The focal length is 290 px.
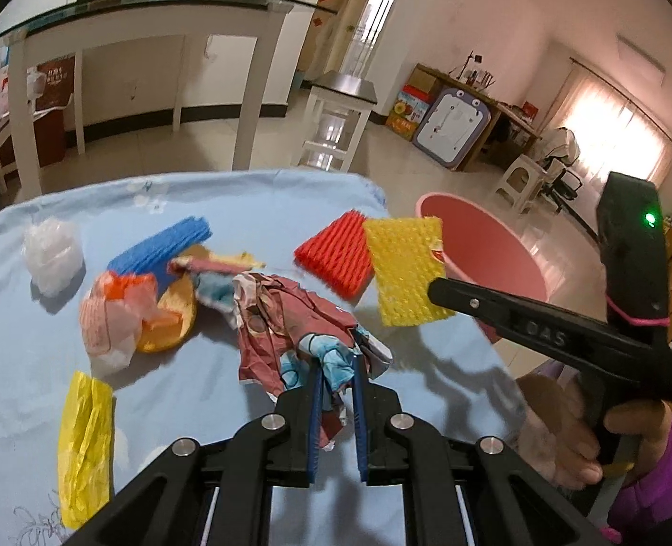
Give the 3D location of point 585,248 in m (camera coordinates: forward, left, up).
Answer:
(2.737, -3.206, 0.374)

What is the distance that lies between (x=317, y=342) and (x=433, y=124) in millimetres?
2671

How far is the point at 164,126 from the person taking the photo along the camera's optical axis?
4.636ft

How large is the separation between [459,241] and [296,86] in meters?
2.859

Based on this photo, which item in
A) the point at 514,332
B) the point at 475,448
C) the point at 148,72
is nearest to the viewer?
the point at 475,448

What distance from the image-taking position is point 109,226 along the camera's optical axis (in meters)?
0.225

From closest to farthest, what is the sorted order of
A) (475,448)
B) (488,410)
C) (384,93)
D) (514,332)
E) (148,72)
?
(475,448), (514,332), (488,410), (148,72), (384,93)

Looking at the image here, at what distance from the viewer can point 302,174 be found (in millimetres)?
351

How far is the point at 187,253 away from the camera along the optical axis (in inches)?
8.42

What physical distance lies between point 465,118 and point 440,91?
0.382m

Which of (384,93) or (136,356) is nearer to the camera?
(136,356)

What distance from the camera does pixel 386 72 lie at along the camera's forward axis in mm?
2276

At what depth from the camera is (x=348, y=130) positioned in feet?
6.753

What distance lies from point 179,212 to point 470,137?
244.4 cm

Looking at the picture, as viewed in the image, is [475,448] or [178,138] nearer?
[475,448]

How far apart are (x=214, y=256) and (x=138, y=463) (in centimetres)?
17.2

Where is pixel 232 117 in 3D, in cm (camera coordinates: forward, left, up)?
(168.9, 69.7, 106.4)

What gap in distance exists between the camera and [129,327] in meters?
0.141

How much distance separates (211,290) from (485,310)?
0.162 meters

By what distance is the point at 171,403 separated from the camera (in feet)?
0.491

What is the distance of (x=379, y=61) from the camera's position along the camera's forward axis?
227.6cm

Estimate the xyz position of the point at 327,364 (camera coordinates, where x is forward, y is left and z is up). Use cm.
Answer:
(10.6, 0.3, -3.4)

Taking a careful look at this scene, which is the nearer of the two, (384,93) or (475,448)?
(475,448)
